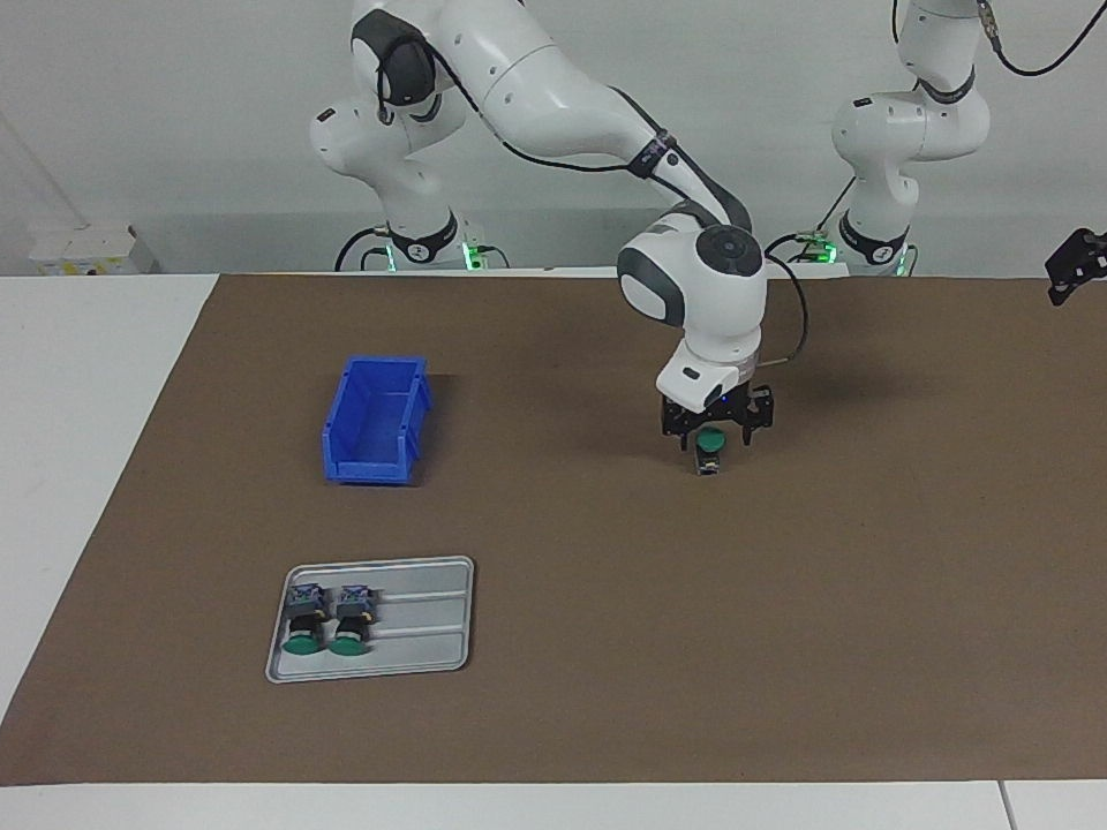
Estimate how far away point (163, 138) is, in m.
1.670
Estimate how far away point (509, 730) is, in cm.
81.1
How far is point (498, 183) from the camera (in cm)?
181.4
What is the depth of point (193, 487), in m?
0.985
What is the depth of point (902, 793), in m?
0.777
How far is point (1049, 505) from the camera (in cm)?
99.1
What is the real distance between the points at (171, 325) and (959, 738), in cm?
128.6
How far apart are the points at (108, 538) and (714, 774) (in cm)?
83.3
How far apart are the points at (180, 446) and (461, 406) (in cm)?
40.0
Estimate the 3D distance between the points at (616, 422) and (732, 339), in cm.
33.2
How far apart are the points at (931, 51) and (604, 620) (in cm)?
91.5
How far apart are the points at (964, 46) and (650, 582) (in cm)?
87.1
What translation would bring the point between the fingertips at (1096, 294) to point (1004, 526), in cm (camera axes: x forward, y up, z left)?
18.9, -28.4, 0.4
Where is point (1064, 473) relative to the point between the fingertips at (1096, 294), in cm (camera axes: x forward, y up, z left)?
24.3, -21.6, -10.9
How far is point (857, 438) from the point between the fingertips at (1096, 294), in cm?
36.6
